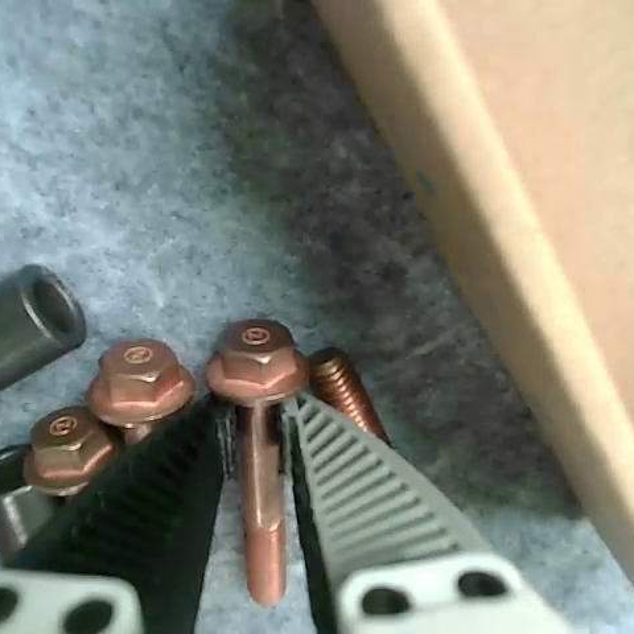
A grasp on the copper bolt at (140, 386) requires a jaw opening of about 1.8 centimeters.
The estimated depth of the copper bolt at (140, 386) from the camera is 11.1 centimeters.
From where the picture was taken, the cardboard box at (534, 118) is about 10.1 centimeters away.
